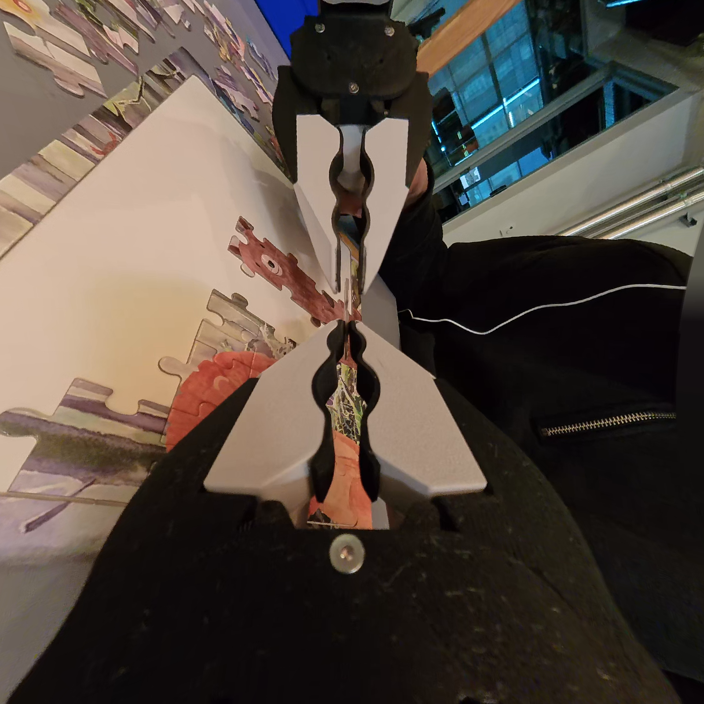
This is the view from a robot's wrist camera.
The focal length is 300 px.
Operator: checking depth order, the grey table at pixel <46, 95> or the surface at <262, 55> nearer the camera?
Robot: Closer: the grey table at pixel <46, 95>
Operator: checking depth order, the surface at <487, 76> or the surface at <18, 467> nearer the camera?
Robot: Closer: the surface at <18, 467>
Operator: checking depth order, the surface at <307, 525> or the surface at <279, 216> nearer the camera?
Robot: Closer: the surface at <307, 525>
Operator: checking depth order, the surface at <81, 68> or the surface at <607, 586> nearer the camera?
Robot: Closer: the surface at <81, 68>
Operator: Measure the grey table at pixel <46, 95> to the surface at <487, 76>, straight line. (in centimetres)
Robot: Approximately 584.1 cm.
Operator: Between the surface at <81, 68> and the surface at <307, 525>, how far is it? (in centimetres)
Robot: About 24.6 cm.
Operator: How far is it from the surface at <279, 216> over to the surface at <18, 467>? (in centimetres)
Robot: Straight line: 21.2 cm.
